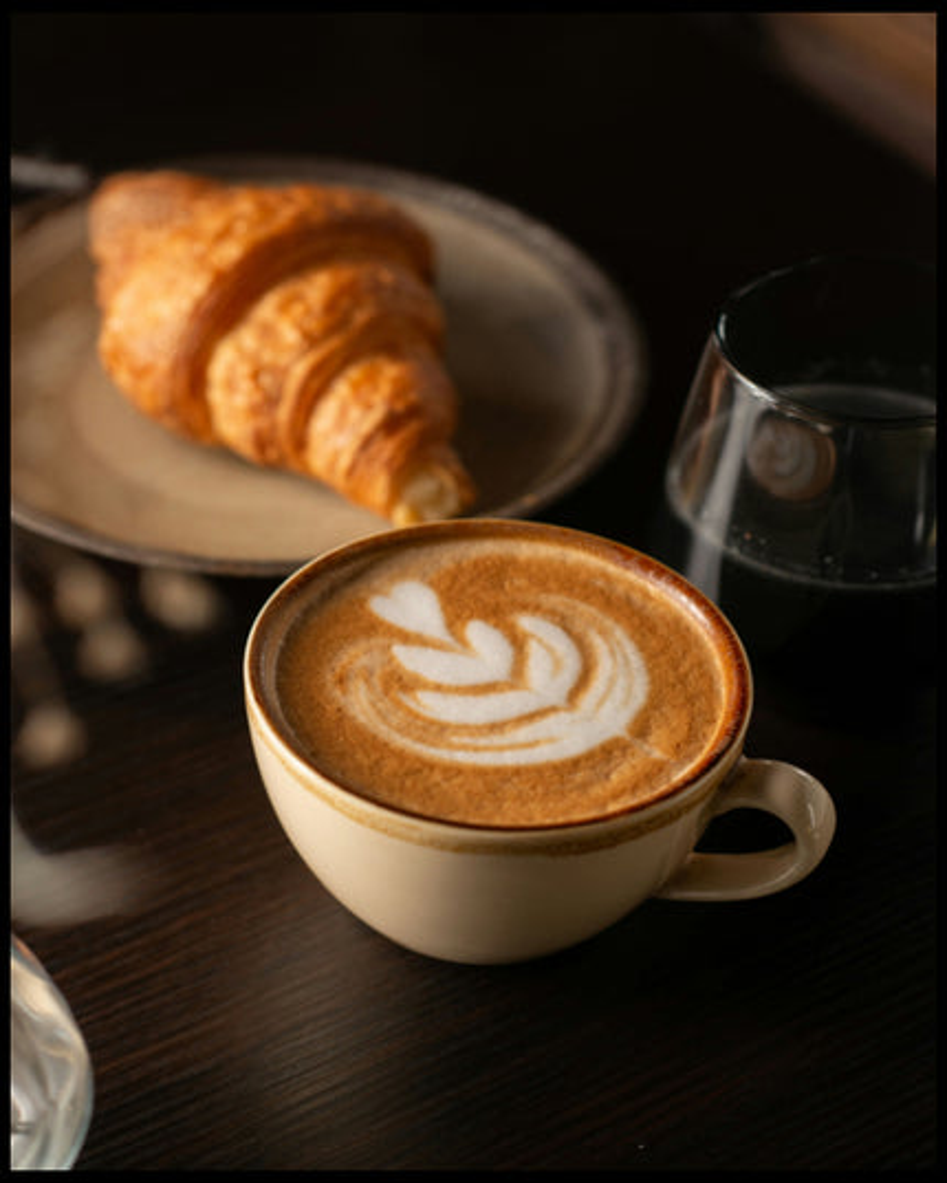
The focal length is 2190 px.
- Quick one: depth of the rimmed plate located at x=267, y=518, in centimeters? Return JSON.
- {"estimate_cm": 59.2}
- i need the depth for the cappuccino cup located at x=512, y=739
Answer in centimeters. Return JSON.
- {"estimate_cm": 46.2}
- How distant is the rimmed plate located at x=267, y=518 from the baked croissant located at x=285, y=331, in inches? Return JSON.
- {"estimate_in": 2.2}
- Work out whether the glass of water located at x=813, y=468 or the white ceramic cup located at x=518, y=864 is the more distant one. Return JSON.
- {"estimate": "glass of water"}
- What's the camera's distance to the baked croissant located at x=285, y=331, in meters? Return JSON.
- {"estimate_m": 0.607}
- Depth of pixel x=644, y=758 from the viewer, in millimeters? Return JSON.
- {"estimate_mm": 458}
